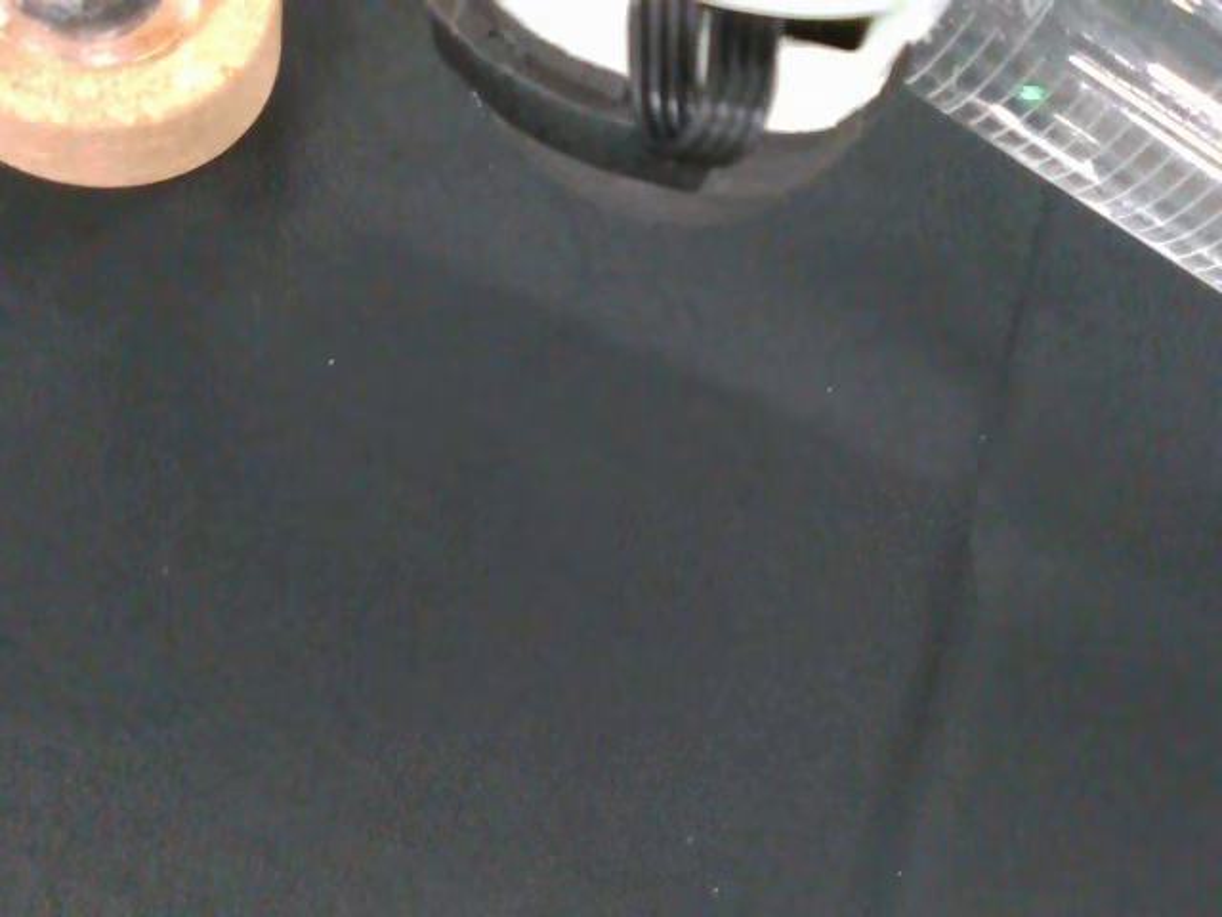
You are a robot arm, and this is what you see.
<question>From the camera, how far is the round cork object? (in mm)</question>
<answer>approx. 237 mm</answer>
